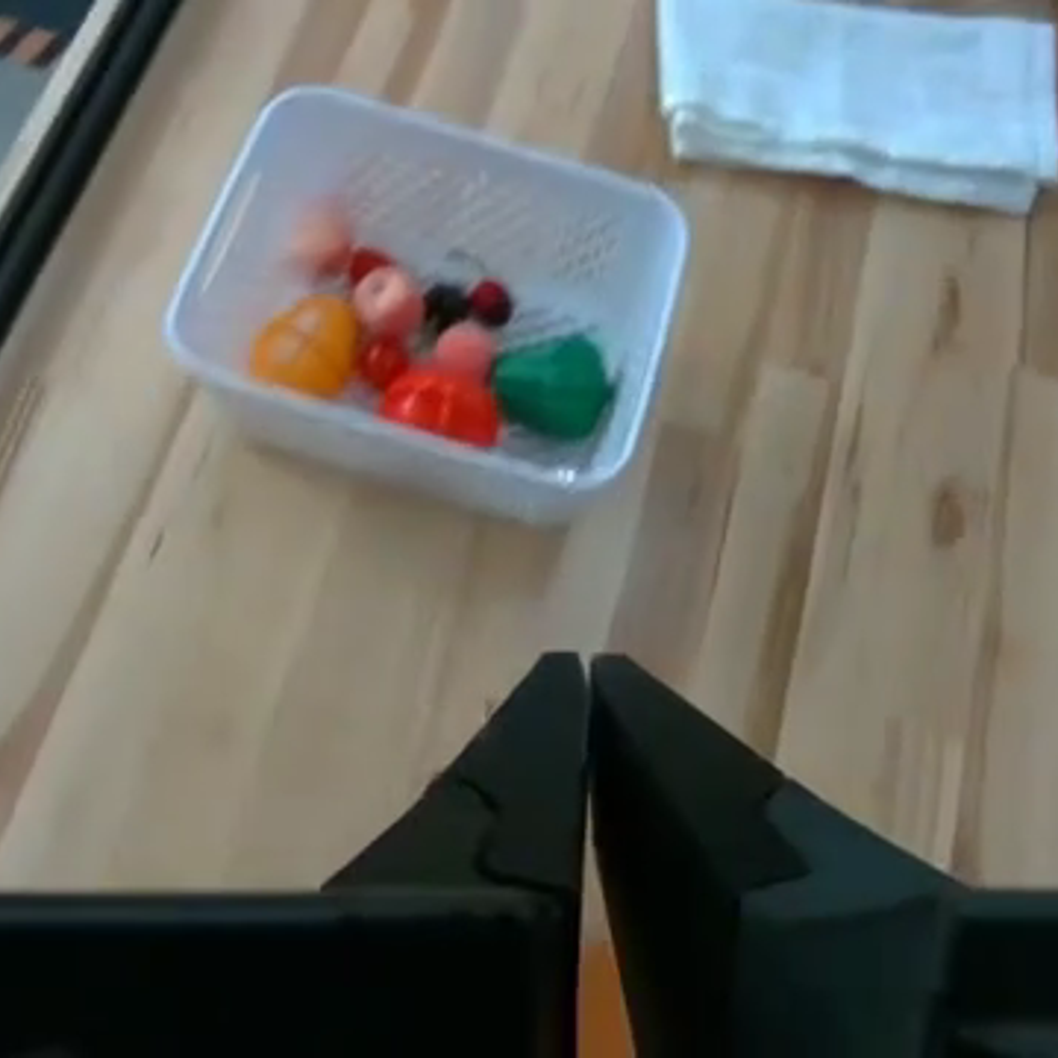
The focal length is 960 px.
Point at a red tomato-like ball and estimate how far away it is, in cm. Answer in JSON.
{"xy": [439, 401], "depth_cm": 42.0}
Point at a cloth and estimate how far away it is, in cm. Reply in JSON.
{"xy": [897, 101], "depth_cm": 54.5}
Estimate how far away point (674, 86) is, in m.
0.52
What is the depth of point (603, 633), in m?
0.44
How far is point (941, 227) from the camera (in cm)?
53.5
